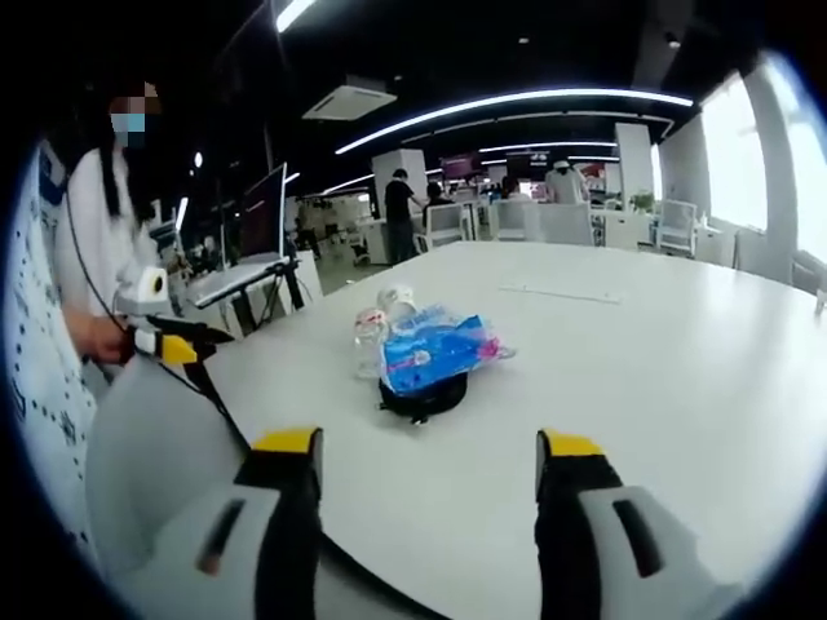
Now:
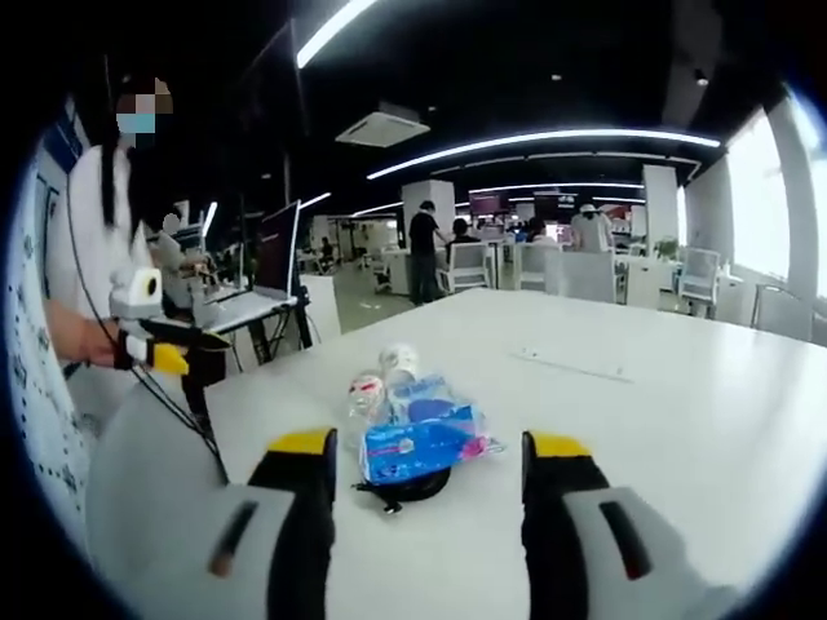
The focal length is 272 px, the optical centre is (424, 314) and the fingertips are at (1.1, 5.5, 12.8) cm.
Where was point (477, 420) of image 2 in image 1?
[486, 326]
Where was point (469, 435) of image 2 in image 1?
[481, 340]
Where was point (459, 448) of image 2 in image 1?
[474, 352]
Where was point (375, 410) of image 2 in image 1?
[383, 338]
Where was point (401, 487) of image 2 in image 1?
[421, 400]
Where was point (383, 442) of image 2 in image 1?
[400, 354]
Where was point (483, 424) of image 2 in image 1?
[492, 332]
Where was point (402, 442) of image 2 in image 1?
[418, 354]
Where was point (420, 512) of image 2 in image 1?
[441, 422]
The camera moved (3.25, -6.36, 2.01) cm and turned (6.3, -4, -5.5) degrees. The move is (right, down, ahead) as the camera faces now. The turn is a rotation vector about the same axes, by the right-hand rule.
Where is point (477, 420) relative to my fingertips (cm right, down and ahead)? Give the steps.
Match in image 1: (486, 326)
Lens distortion: too large to triangulate
Depth ≈ 29.4 cm
Right of the camera ≈ 6.1 cm
Down from the camera ≈ 12.3 cm
From the fingertips = (right, down, depth) - fingertips = (6.1, 12.3, 29.4) - (1.1, 5.5, 12.8) = (5.0, 6.8, 16.6) cm
Would the fingertips close on that exact spot? no
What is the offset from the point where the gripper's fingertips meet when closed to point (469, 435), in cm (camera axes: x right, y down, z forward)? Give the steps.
Match in image 1: (481, 340)
Lens distortion: too large to triangulate
Depth ≈ 27.8 cm
Right of the camera ≈ 5.0 cm
Down from the camera ≈ 13.5 cm
From the fingertips = (right, down, depth) - fingertips = (5.0, 13.5, 27.8) - (1.1, 5.5, 12.8) = (3.9, 8.0, 15.0) cm
Would the fingertips close on that exact spot? no
